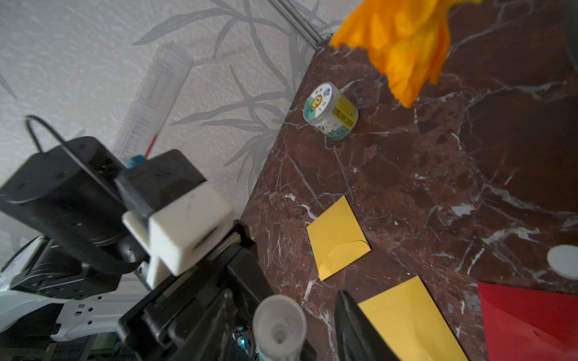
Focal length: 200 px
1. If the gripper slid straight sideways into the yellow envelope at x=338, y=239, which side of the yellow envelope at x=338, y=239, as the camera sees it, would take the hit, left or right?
Left
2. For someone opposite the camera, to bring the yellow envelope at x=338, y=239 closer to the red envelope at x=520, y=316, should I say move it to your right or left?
Left
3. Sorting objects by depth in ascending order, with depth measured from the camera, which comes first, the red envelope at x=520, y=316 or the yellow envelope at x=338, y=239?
The red envelope
